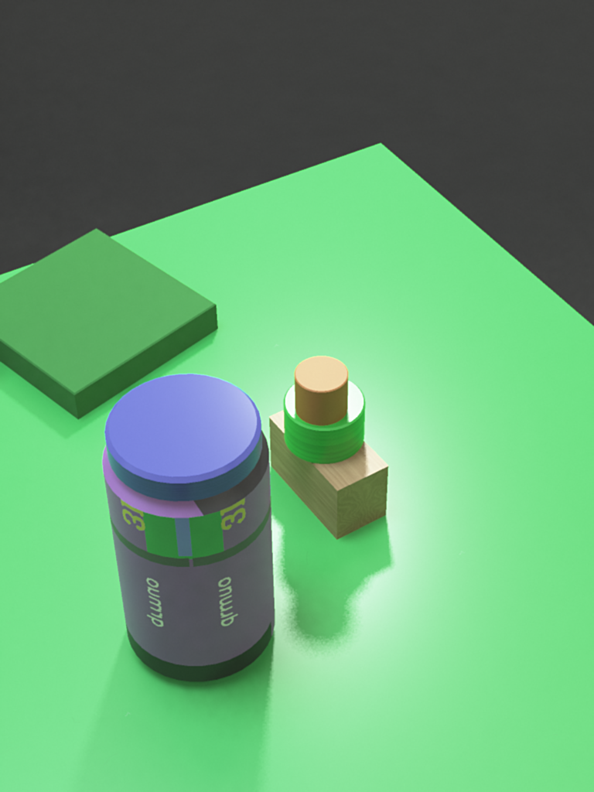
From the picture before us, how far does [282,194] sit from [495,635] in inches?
15.55

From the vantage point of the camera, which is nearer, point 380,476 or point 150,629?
point 150,629

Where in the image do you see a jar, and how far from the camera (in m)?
(191, 525), 0.612 m

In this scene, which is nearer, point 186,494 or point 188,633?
point 186,494

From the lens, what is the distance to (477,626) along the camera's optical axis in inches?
28.25

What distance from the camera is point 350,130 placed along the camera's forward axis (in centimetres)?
249.3

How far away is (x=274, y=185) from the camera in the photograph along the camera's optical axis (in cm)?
100.0

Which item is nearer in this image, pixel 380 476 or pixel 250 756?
pixel 250 756

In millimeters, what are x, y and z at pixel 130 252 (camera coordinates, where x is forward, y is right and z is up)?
(911, -106, 91)

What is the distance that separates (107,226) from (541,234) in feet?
2.264

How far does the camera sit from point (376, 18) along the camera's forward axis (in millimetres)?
2783

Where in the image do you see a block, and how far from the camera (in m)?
[333, 485], 0.737 m

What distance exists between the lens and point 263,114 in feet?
8.316

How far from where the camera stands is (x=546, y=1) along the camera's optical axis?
2.823 meters

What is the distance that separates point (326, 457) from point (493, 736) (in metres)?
0.166

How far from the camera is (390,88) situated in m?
2.593

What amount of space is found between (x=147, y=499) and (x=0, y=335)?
0.279 metres

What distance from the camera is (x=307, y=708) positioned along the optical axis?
2.241 ft

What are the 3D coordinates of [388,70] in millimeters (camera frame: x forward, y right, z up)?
(2638, 168, 598)
